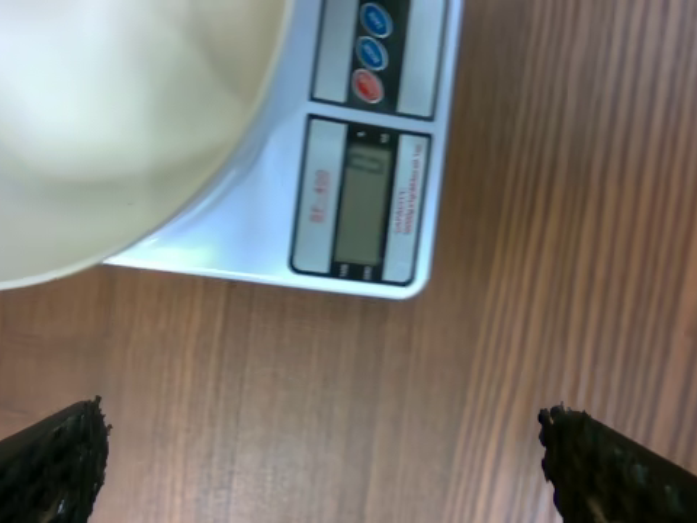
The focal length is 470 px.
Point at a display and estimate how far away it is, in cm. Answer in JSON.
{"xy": [359, 238], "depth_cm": 20.4}
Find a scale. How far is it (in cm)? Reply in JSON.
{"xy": [314, 217], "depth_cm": 20.1}
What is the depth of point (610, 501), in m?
0.08
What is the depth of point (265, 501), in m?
0.23
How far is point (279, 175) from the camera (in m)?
0.20
